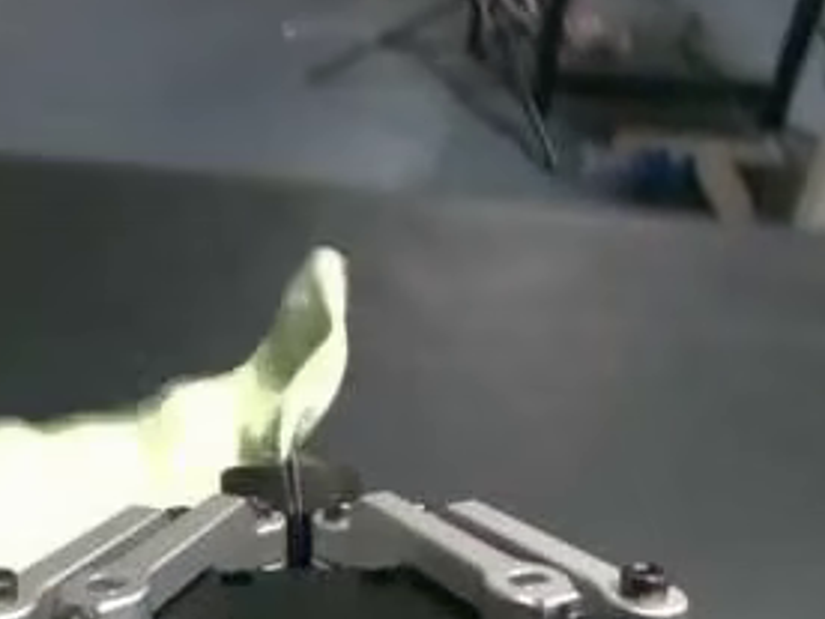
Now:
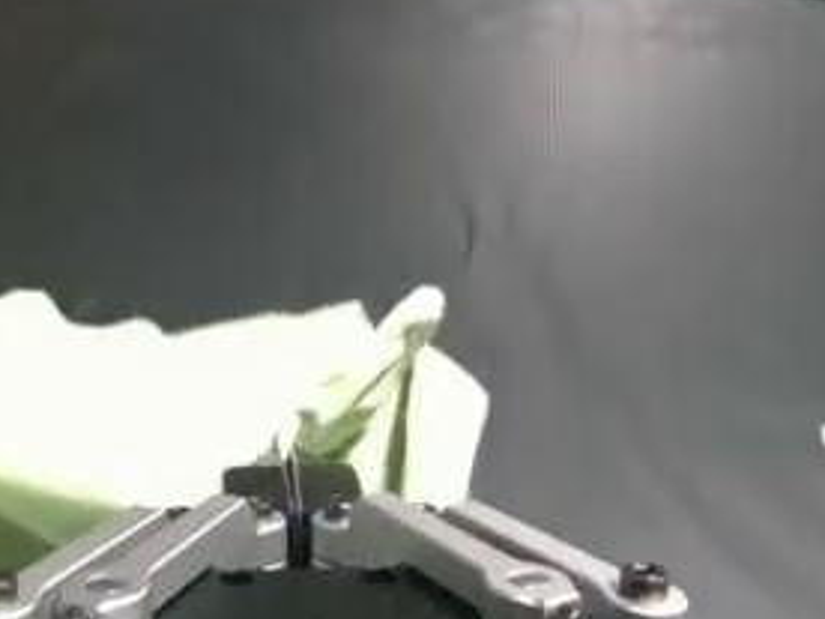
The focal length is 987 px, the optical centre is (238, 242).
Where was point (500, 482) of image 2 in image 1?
out of view
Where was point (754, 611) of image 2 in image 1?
out of view
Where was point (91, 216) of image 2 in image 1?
out of view
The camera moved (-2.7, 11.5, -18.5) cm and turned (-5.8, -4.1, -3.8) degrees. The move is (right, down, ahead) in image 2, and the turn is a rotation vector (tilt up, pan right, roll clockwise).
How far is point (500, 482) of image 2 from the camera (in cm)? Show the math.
Match in image 1: out of view, so can't triangulate
Depth by eye ≈ 29.1 cm
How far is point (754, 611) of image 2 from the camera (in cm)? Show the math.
Match in image 1: out of view, so can't triangulate
Depth by eye ≈ 25.9 cm
